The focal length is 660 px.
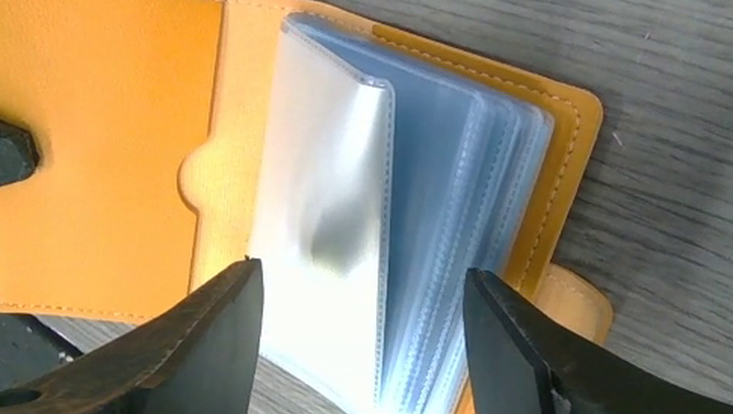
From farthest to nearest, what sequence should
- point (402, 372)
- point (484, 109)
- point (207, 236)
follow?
point (207, 236), point (402, 372), point (484, 109)

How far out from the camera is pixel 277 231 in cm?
16.6

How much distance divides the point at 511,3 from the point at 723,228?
6.5cm

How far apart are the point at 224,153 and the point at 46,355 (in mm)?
176

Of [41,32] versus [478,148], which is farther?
[41,32]

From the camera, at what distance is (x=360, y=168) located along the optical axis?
0.459ft

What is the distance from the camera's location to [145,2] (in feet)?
0.51

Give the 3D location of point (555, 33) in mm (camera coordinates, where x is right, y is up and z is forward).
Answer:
(40, 37, 140)

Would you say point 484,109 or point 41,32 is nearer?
point 484,109

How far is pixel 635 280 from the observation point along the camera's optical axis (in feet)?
0.47

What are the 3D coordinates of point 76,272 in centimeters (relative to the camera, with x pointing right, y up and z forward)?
(-8.3, -1.9, 18.6)

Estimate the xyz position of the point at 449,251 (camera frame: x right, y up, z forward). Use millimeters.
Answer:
(18, -10, 140)

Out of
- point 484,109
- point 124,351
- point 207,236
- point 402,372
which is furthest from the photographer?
point 207,236

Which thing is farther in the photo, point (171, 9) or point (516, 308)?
point (171, 9)

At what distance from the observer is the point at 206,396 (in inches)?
3.77

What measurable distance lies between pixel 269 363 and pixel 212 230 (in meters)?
0.06

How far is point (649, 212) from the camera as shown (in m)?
0.14

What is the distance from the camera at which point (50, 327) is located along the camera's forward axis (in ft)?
0.93

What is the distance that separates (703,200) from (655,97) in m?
0.02

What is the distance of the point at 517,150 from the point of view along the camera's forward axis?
0.441ft

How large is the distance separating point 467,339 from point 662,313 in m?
0.05

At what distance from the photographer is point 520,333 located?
101 mm

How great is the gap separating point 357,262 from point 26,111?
91 millimetres
